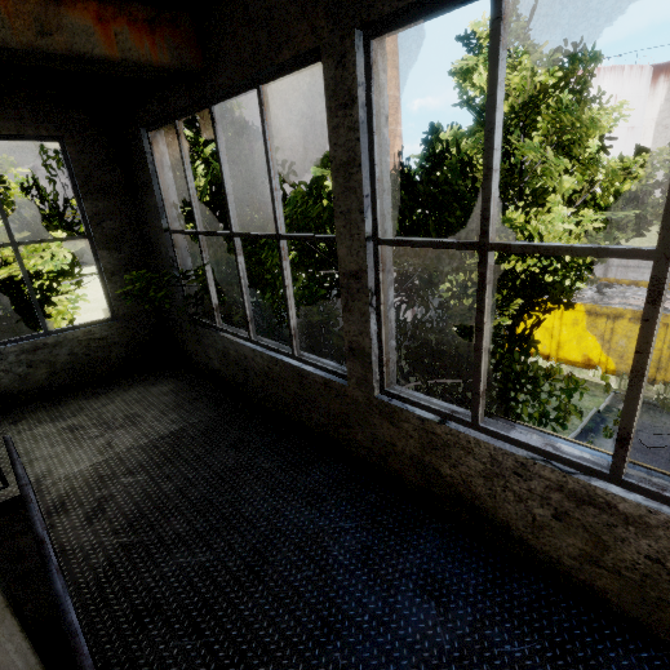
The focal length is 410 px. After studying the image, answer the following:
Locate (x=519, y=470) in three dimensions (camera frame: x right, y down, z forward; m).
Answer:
(1.25, 0.92, 2.66)

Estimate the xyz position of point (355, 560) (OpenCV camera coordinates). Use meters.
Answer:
(0.16, 1.73, 3.04)

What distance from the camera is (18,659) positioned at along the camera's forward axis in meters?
4.02

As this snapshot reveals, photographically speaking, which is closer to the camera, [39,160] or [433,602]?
[433,602]

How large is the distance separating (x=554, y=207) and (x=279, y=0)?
6943mm

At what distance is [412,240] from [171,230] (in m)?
4.41

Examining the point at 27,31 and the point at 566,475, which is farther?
the point at 27,31

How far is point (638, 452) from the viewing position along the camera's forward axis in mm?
10497

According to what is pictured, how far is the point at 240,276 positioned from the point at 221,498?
98.3 inches

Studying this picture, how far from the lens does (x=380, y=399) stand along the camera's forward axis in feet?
11.7

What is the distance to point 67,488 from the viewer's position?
426cm

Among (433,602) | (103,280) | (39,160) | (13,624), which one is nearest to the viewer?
(433,602)

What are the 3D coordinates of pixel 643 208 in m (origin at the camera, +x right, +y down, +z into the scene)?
(20.02, -8.12, 26.36)

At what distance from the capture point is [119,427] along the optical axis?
539cm

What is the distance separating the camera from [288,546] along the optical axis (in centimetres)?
324

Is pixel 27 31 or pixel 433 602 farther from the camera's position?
pixel 27 31

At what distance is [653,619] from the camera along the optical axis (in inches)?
87.2

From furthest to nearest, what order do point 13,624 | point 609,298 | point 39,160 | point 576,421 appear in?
point 39,160, point 609,298, point 576,421, point 13,624

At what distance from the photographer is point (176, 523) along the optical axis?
3621 mm

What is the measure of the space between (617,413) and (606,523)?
12712mm

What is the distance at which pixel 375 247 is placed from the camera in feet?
10.6

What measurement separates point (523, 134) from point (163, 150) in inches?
317

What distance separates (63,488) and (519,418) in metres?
5.31
